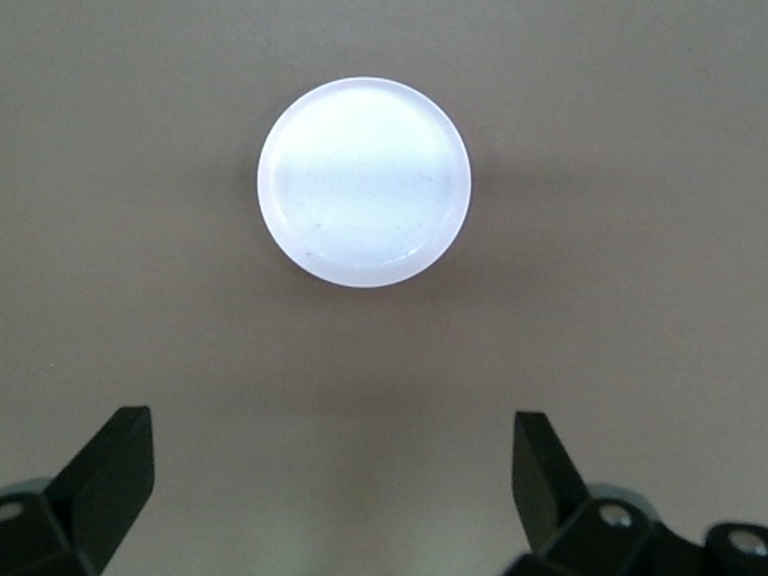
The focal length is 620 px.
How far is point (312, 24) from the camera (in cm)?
51.9
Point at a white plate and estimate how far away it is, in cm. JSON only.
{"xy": [363, 166], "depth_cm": 53.6}
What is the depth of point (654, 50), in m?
0.525
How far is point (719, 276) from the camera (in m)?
0.568
